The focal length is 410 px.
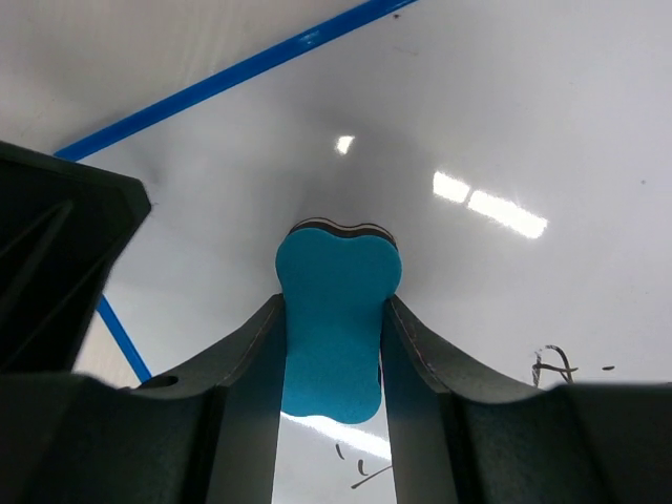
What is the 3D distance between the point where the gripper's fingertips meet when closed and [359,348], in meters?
0.02

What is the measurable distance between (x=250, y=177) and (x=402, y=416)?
95 mm

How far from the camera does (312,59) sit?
0.439 ft

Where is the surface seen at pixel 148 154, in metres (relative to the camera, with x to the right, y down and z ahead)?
(-0.069, -0.037, 0.148)

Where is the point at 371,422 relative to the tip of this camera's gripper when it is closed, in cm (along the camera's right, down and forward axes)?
(1.6, 5.2, 2.2)

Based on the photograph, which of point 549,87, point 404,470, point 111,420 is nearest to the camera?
point 111,420

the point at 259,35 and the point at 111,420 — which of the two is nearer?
the point at 111,420

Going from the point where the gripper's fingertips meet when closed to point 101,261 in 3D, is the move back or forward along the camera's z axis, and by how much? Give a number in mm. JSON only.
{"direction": "back", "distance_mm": 34}

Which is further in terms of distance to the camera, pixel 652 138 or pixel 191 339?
pixel 191 339

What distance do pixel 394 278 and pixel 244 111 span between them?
7.7 centimetres

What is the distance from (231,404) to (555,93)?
0.432 ft

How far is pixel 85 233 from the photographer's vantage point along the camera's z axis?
109 mm

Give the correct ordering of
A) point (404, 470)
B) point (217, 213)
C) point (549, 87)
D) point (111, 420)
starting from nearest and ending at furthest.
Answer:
point (111, 420) < point (404, 470) < point (549, 87) < point (217, 213)

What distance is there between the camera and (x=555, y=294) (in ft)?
0.49

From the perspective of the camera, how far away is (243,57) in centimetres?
13.6

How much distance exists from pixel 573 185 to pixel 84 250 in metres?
0.15

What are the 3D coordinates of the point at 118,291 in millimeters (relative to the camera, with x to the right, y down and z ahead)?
(-89, 14, 166)

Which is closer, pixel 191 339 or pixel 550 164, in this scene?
pixel 550 164

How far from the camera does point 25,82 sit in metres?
0.14

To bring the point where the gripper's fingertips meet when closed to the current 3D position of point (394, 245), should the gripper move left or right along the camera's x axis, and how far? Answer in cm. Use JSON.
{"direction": "right", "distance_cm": 2.1}

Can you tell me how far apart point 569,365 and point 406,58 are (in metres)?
0.13

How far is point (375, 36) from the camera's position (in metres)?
0.13

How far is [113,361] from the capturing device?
0.578 feet

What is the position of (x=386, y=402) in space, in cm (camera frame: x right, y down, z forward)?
(1.6, 4.5, 12.8)

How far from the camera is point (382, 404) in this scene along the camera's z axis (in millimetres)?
168

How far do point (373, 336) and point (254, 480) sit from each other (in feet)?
0.21

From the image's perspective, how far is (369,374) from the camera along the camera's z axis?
14.7 cm
